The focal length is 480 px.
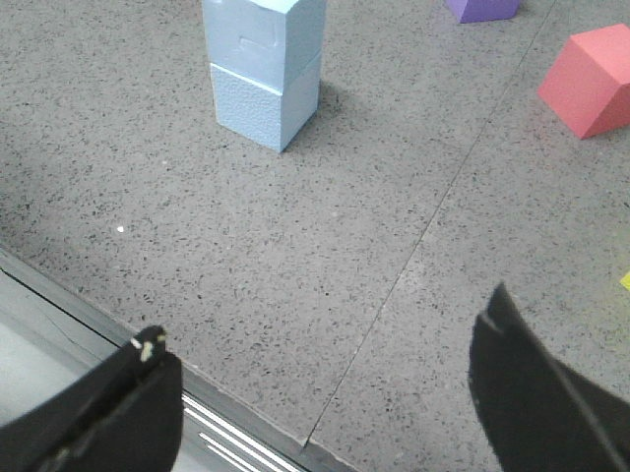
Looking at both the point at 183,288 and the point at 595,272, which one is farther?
the point at 595,272

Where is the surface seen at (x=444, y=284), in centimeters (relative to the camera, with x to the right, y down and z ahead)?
(8.9, 4.0, 32.6)

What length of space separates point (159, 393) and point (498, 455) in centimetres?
7.2

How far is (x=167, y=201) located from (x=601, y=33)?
37.0 cm

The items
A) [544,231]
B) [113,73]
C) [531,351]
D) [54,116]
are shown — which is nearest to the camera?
[531,351]

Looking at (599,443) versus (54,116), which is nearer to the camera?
(599,443)

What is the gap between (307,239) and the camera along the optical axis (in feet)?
1.11

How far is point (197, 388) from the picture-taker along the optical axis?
316 mm

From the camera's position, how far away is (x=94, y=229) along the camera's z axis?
0.33 m

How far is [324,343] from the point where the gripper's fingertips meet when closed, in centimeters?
18.6

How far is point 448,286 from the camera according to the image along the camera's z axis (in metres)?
0.33

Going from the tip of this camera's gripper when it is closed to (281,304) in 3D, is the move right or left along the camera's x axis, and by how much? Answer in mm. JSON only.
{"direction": "left", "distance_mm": 23}

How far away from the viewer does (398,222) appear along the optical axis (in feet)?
1.15

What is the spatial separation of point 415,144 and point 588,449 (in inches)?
13.57

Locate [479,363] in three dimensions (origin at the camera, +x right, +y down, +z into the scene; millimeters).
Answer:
(37, 31, 108)

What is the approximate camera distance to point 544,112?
0.43m

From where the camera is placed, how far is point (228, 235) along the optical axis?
33.5 centimetres

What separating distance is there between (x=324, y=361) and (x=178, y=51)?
12.00 inches

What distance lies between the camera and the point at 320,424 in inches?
10.70

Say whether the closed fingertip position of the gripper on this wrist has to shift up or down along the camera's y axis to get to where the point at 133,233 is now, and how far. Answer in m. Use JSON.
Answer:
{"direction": "up", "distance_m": 0.026}

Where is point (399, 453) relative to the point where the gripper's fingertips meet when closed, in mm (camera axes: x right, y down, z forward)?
(45, 93, 150)

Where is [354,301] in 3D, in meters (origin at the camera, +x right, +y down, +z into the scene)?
(0.028, 0.050, 0.314)

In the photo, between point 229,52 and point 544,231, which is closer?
point 229,52

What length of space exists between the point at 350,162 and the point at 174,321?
6.98 inches

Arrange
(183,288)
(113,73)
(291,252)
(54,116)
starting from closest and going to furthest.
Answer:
(183,288)
(291,252)
(54,116)
(113,73)

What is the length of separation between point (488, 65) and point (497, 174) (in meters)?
0.13

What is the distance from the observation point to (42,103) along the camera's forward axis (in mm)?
389
